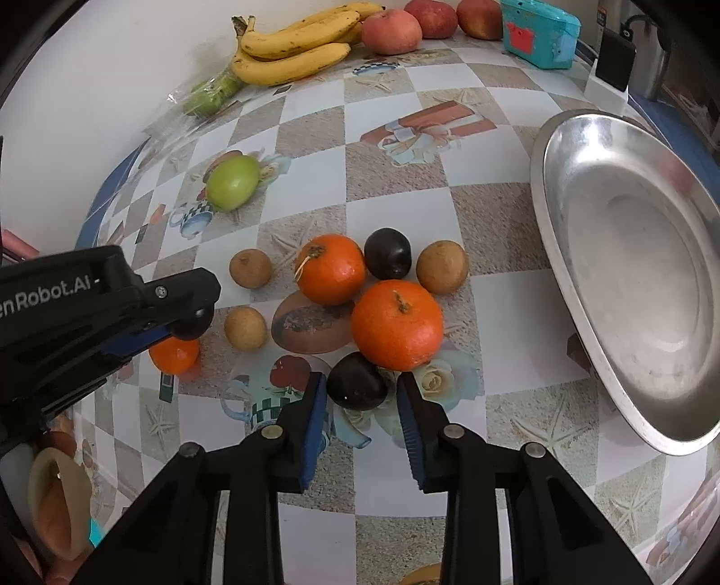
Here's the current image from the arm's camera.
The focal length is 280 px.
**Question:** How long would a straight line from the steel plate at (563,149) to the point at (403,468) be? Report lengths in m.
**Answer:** ~0.210 m

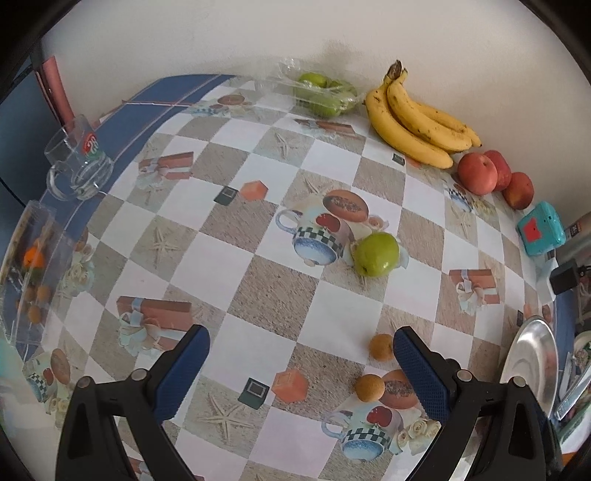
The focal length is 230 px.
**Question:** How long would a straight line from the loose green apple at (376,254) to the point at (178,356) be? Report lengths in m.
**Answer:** ~0.167 m

